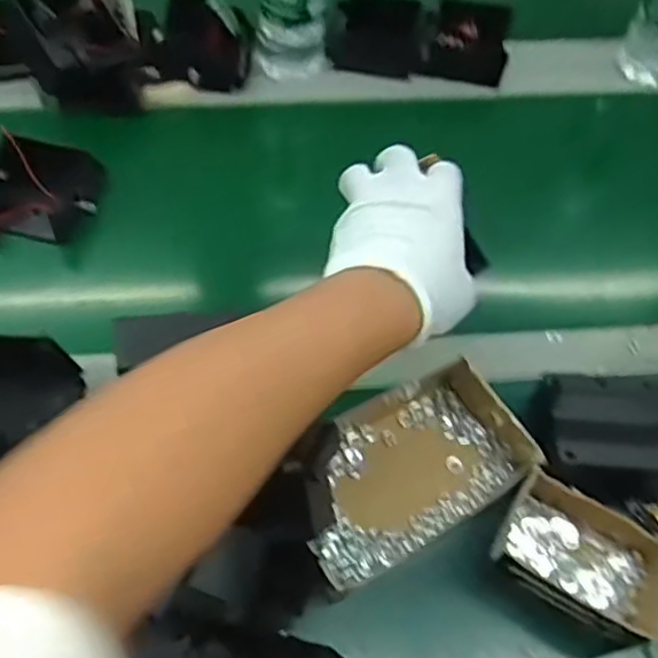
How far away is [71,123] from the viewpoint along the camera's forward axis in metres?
0.718

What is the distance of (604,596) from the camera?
1.552 ft

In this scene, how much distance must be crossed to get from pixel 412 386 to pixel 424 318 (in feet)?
0.498

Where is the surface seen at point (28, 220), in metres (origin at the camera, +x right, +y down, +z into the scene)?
(-0.267, -0.094, 0.609)

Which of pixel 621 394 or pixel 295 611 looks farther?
pixel 621 394

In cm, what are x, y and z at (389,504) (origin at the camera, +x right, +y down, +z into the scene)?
(4.2, 12.7, 49.9)

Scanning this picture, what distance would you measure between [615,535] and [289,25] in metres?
0.536

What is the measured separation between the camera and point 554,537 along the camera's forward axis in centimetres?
49.4

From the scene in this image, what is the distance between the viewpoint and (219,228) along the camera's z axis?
86.9 centimetres

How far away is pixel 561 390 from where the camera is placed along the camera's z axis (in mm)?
494

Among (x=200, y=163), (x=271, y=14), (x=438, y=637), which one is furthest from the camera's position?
(x=200, y=163)

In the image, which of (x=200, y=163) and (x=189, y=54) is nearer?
(x=189, y=54)

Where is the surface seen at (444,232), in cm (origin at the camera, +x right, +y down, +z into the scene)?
(7.1, -5.9, 45.8)

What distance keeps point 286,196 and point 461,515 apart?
49.3 cm

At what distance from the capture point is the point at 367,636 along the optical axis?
0.441 m

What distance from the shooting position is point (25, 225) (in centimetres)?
60.6

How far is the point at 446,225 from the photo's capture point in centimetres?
46.2

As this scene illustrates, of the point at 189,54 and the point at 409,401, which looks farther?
the point at 189,54

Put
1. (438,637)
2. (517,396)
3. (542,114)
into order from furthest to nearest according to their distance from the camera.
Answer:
(542,114), (517,396), (438,637)

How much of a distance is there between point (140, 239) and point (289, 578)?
1.782 ft

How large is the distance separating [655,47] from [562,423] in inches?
18.30

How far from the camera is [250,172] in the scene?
32.66 inches

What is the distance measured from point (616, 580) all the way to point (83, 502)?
388 millimetres
